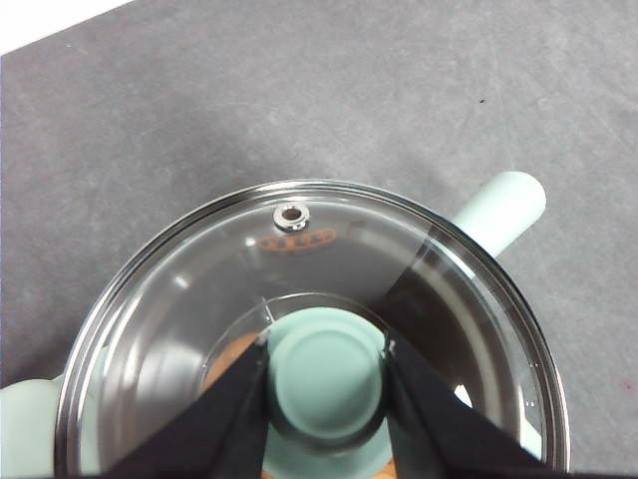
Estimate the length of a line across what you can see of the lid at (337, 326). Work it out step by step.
Real size: about 15.5 cm
Opposite edges: (83, 326), (538, 327)
Size in pixels = sqrt((538 - 83)^2 + (327 - 326)^2) = 455 px
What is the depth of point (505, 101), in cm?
42.3
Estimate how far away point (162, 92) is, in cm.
40.4
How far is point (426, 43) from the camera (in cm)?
44.9
